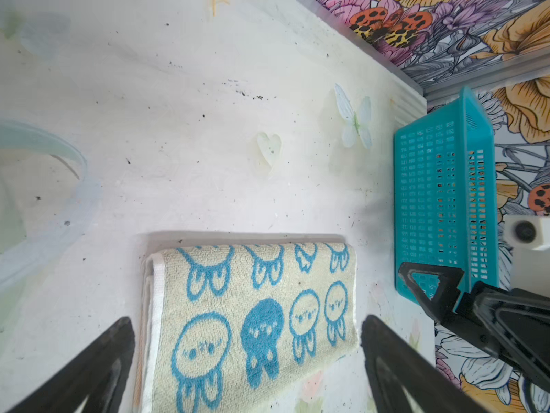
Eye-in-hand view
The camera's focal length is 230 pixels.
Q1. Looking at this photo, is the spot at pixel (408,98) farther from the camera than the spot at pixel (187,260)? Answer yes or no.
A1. Yes

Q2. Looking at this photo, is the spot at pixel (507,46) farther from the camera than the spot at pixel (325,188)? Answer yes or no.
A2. Yes

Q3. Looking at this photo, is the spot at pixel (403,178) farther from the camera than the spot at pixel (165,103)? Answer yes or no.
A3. Yes

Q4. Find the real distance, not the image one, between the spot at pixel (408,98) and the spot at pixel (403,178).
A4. Approx. 18.9 cm

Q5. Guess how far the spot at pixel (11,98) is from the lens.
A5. Approx. 11.0 cm

